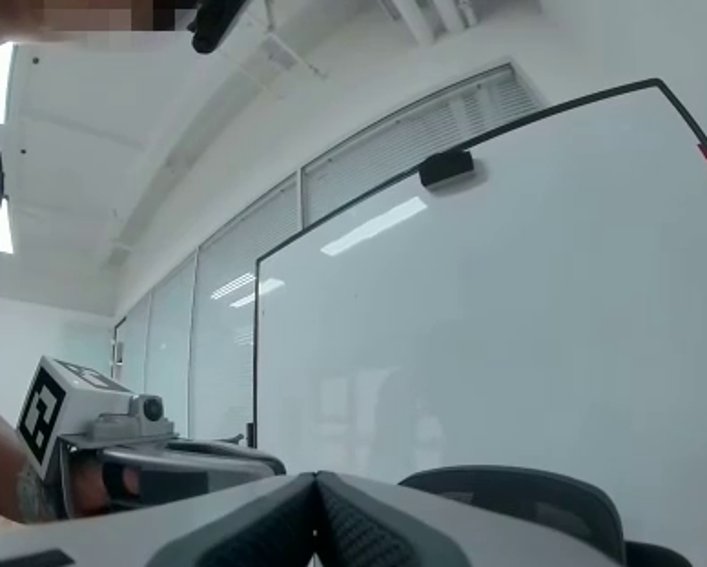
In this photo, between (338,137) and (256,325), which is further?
(338,137)

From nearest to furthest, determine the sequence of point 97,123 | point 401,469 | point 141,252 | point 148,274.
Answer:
point 401,469 → point 97,123 → point 148,274 → point 141,252

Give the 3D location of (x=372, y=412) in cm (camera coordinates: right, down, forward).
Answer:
(4.6, 26.9, 53.7)

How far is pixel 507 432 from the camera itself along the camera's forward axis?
383 millimetres

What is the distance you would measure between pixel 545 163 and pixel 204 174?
2.589 meters

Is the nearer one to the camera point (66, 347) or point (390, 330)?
point (390, 330)

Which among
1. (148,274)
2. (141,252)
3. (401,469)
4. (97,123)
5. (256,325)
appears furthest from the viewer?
(141,252)

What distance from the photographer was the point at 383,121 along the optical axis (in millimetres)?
1232

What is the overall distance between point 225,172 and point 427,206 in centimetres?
196.9

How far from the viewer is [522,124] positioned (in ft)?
1.685

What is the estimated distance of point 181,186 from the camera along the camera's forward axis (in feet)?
8.523

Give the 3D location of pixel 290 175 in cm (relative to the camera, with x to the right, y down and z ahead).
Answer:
(-33.3, -60.4, 148.8)

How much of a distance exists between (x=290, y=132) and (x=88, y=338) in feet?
14.090

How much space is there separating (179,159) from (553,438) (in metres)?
3.323

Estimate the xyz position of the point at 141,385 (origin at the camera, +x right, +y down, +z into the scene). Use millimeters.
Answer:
(-2169, 978, 2177)

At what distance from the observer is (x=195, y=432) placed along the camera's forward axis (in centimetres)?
137.2

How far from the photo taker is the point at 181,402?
1.568 m

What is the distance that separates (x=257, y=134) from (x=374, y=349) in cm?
193.9

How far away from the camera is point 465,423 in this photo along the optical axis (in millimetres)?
427

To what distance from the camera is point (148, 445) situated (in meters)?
0.137

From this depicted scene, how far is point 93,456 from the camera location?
0.331 feet

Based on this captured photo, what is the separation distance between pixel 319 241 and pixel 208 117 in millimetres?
2269
